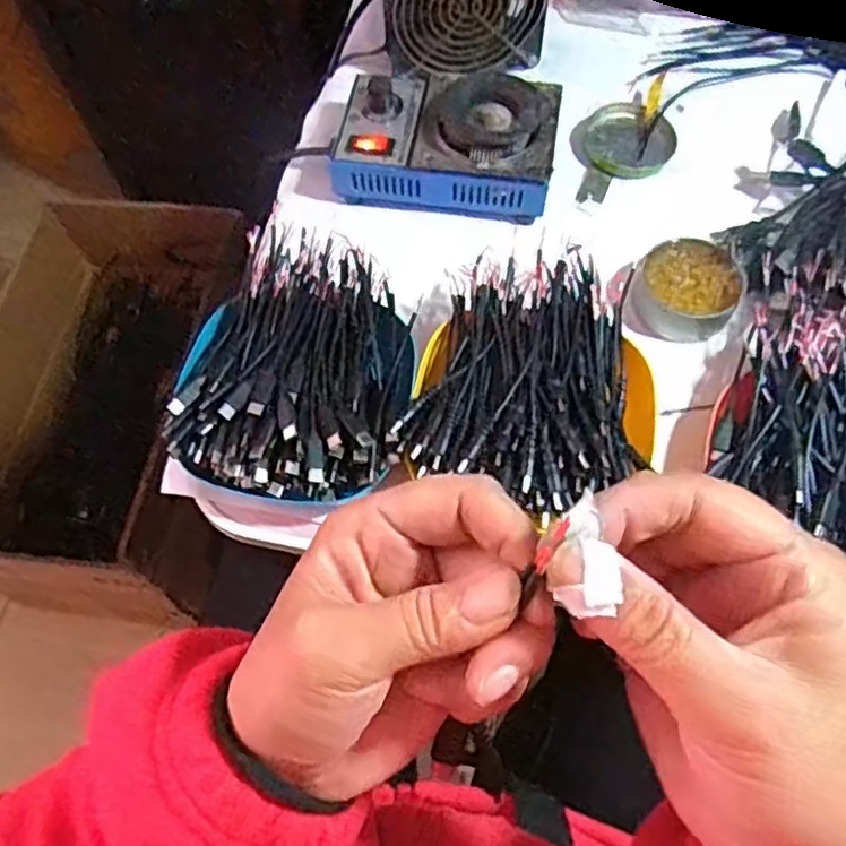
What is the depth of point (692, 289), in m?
0.47
